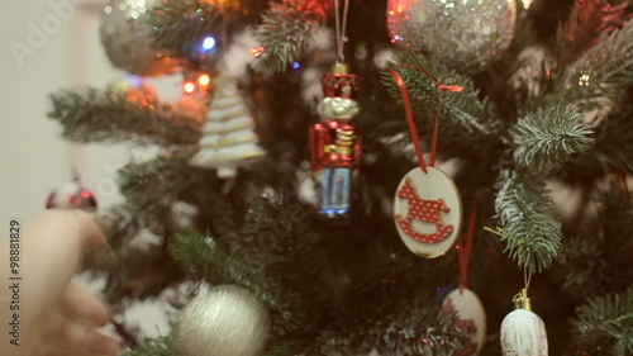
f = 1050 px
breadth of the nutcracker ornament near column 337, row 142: 0.039 m
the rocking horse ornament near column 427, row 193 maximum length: 0.131 m
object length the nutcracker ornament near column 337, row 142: 0.120 m
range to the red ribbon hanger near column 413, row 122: 0.746 m
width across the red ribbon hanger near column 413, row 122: 0.043 m
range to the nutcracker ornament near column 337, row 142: 0.815 m
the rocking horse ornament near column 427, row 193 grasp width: 0.041 m
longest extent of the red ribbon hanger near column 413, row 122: 0.071 m
